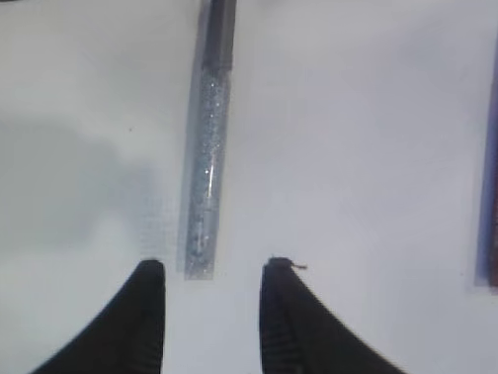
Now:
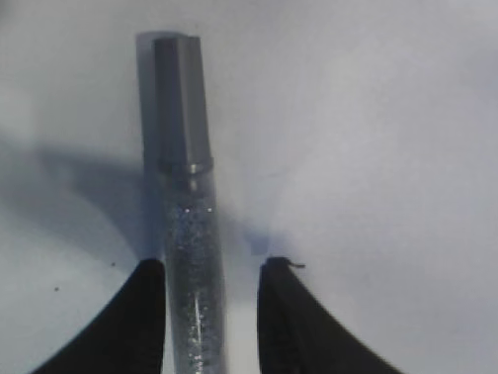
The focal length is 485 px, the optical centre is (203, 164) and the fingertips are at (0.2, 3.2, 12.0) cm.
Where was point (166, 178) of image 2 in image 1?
[206, 70]
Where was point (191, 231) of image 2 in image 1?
[215, 99]
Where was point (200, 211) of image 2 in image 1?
[221, 89]
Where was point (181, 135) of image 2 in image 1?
[218, 45]
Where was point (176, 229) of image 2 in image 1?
[207, 96]
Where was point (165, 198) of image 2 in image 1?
[203, 80]
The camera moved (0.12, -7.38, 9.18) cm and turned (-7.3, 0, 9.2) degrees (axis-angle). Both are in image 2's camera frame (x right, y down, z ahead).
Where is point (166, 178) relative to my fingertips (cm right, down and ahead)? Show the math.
In image 1: (206, 70)
Lens distortion: small
With the camera's turn undone = (206, 70) rotated by (7.3, 0, -9.2) degrees = (185, 5)
Disparity in y = 5 - 178 = -173 px
Pixels from centre = 5 - 164 = -159 px
Depth = (focal length * move down - pixels from centre * move ahead) / disparity = (485 * (-7.38) - (-159) * 9.18) / (-173) = (-3579.3 - (-1459.62)) / (-173) = -2119.68 / (-173) = 12.3 cm
Right of the camera = (x - centre x) * depth / focal length = (166 - 203) * 12.3 / 485 = -0.9 cm
Down from the camera = (y - centre y) * depth / focal length = (178 - 164) * 12.3 / 485 = 0.4 cm
Offset = (right, down, depth) - fingertips = (-0.9, 0.4, 12.3) - (0.2, 3.2, 12.0) = (-1.1, -2.8, 0.3) cm
Is that point where the fingertips would close? no
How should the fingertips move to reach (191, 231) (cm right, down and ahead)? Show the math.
In image 1: (215, 99)
Lens distortion: small
With the camera's turn undone = (215, 99) rotated by (7.3, 0, -9.2) degrees = (199, 34)
Disparity in y = 34 - 231 = -197 px
Pixels from centre = 34 - 164 = -130 px
Depth = (focal length * move down - pixels from centre * move ahead) / disparity = (485 * (-7.38) - (-130) * 9.18) / (-197) = (-3579.3 - (-1193.4)) / (-197) = -2385.9 / (-197) = 12.1 cm
Right of the camera = (x - centre x) * depth / focal length = (191 - 203) * 12.1 / 485 = -0.3 cm
Down from the camera = (y - centre y) * depth / focal length = (231 - 164) * 12.1 / 485 = 1.7 cm
Offset = (right, down, depth) - fingertips = (-0.3, 1.7, 12.1) - (0.2, 3.2, 12.0) = (-0.5, -1.5, 0.1) cm
Is that point where the fingertips would close? maybe
